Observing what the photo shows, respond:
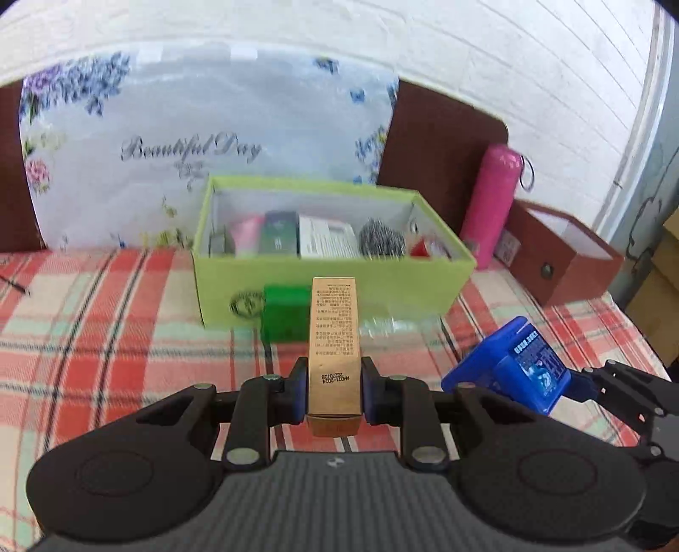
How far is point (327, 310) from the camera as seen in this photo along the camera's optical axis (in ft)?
0.50

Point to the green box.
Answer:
(331, 272)

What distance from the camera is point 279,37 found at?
0.27 m

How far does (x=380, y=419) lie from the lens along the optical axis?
0.09m

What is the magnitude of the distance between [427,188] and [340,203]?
0.14 meters

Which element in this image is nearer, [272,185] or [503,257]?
[272,185]

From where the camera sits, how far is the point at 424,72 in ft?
1.10

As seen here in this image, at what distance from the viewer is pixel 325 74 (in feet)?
0.98

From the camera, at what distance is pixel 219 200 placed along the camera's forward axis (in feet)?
1.18

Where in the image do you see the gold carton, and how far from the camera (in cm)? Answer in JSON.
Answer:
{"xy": [334, 336], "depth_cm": 14.3}

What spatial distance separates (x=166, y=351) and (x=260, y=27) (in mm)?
357

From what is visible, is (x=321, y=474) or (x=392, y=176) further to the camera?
(x=392, y=176)

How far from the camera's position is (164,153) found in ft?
1.00

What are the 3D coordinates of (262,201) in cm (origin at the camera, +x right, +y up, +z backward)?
(-9.0, 10.6, -37.3)

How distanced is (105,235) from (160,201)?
0.327ft

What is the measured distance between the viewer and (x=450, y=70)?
13.28 inches

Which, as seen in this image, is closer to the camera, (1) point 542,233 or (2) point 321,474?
(2) point 321,474

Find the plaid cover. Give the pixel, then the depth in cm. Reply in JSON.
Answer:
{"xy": [106, 331], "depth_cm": 24.8}

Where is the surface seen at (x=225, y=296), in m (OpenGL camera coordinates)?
(-0.095, -0.008, -0.262)

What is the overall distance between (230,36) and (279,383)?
362mm
